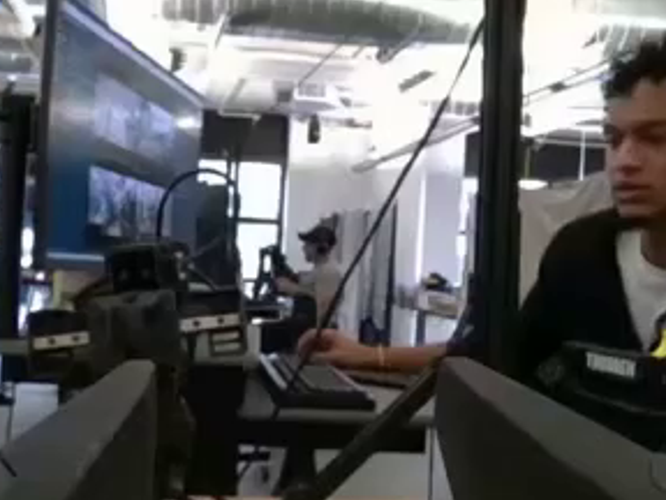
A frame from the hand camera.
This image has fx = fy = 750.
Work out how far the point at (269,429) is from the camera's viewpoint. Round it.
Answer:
The point at (269,429) sits about 117 cm away.
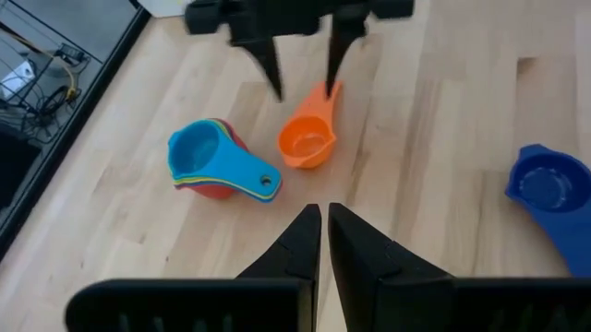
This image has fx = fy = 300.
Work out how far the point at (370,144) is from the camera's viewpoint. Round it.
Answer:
The point at (370,144) sits about 32 cm away.
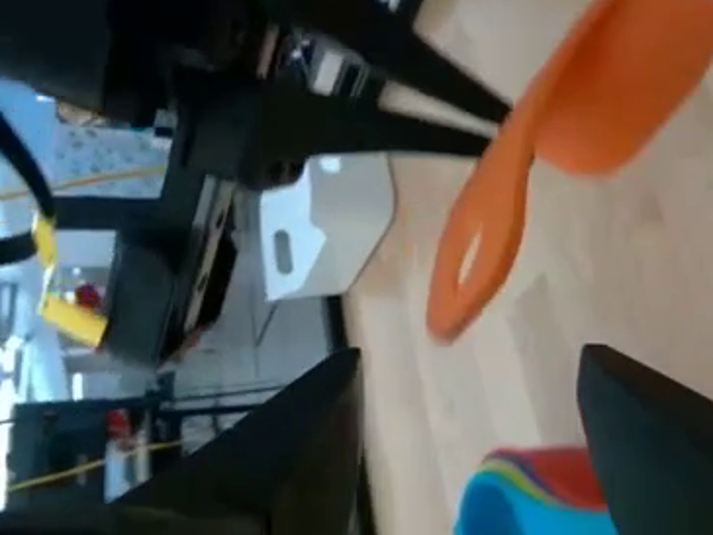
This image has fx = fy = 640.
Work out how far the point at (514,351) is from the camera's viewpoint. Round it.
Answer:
The point at (514,351) sits about 39 cm away.
